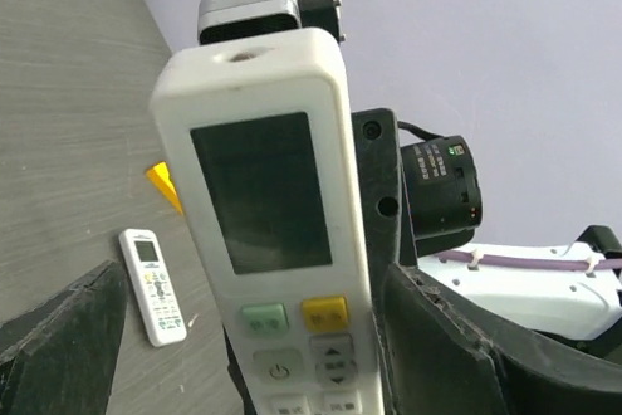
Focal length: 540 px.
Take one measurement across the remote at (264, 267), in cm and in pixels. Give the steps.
Actual size ~ 3.6 cm
Edges: (207, 274), (364, 256)
Apparent size = sqrt((364 - 207)**2 + (274 - 256)**2) = 158 px
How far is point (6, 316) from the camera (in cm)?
45.5
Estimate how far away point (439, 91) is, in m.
0.822
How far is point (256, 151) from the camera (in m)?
0.105
